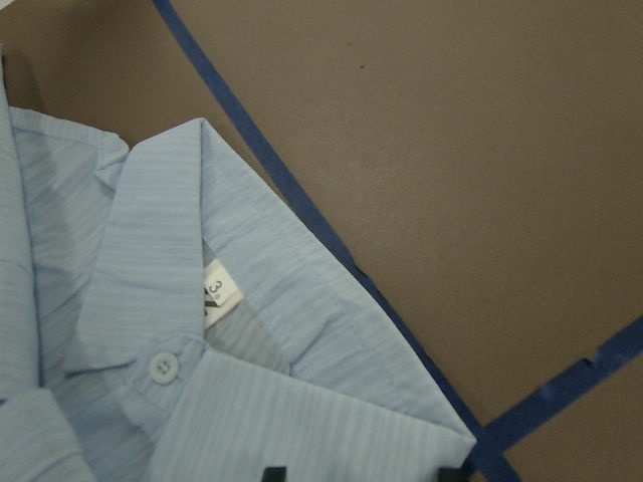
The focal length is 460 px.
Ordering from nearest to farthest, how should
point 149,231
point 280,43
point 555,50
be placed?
point 149,231
point 555,50
point 280,43

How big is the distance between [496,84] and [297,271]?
0.144m

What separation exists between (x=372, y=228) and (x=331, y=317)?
0.154 ft

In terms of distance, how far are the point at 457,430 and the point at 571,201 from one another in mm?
112

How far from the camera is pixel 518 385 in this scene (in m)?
0.169

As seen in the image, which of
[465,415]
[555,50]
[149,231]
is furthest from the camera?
[555,50]

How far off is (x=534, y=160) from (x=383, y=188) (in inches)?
2.80

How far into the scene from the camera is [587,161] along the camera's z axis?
21.2 centimetres

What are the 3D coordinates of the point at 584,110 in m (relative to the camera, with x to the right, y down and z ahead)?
(0.127, -0.063, 0.226)

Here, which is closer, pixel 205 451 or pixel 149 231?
pixel 205 451

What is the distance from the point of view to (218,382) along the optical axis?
184 millimetres

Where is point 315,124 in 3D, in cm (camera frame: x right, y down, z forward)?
(-0.4, -6.1, 24.7)

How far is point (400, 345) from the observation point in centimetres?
17.7

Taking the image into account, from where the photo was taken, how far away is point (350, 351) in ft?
0.590

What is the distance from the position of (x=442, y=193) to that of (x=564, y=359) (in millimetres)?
86

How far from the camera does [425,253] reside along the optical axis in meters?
0.200

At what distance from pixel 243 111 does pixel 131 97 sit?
0.242 ft

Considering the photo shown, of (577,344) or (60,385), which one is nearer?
(577,344)

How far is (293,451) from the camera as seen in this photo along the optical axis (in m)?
0.165

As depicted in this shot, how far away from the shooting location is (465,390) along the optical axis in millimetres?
171

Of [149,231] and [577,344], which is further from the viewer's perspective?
[149,231]

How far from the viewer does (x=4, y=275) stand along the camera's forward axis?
0.207m

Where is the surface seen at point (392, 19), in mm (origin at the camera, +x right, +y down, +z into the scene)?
(42, -132, 278)
